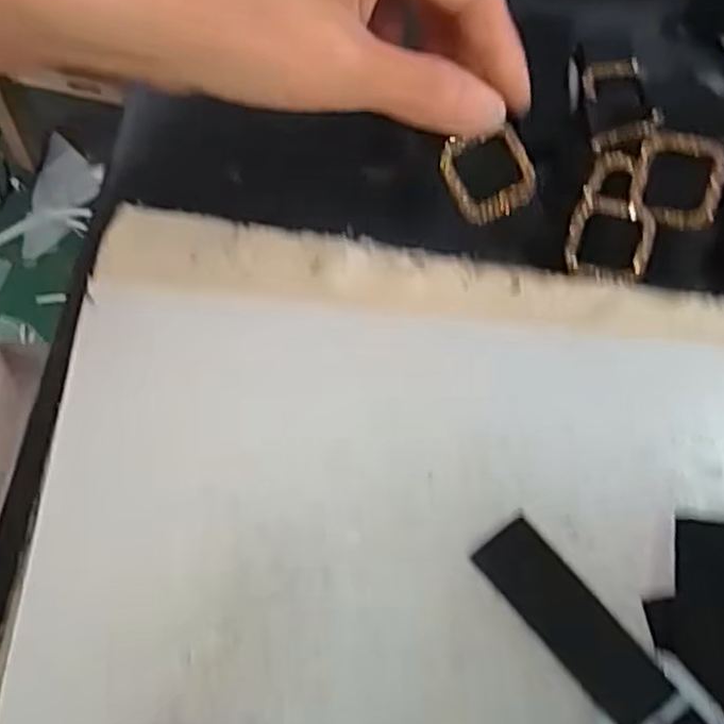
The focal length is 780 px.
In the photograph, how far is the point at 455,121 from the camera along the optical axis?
248mm

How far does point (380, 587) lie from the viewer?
22.2 cm

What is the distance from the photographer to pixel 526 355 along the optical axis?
238 mm

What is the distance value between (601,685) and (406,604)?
2.21 inches

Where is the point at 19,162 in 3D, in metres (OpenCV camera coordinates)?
(-0.481, -0.281, 1.091)

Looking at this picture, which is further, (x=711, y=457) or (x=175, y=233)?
(x=175, y=233)

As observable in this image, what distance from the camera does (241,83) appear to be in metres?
0.223

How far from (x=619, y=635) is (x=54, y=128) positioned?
1086mm

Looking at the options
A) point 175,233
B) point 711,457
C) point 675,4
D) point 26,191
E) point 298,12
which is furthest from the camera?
point 26,191

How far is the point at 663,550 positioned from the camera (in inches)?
8.92

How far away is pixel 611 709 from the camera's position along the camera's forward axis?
0.212 meters

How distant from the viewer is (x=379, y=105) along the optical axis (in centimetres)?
23.6

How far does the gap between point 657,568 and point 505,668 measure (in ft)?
0.172

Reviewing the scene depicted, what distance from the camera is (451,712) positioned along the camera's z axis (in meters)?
0.214

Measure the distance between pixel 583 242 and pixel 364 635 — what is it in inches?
5.92

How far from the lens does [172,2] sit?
21.0 cm

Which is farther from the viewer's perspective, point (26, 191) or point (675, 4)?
point (26, 191)

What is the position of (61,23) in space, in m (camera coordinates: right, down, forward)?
(-0.085, -0.095, 0.217)

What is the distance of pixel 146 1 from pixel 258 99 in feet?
0.131

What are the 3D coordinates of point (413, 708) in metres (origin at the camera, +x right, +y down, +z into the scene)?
(0.014, 0.093, 0.215)

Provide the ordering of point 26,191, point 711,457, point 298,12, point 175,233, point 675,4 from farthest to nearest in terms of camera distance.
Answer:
point 26,191
point 675,4
point 175,233
point 711,457
point 298,12

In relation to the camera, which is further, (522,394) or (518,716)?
(522,394)

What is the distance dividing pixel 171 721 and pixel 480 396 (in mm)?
125
